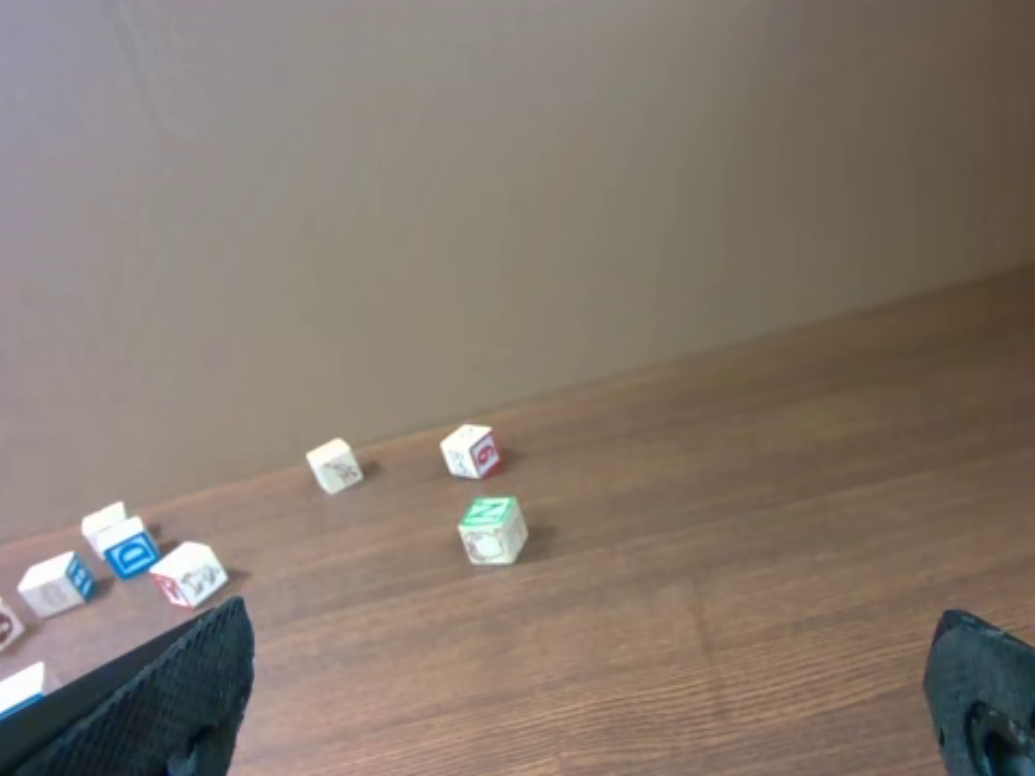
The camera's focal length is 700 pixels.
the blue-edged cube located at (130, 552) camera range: 52.3 cm
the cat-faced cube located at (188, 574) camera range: 46.0 cm
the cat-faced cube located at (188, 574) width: 4.0 cm
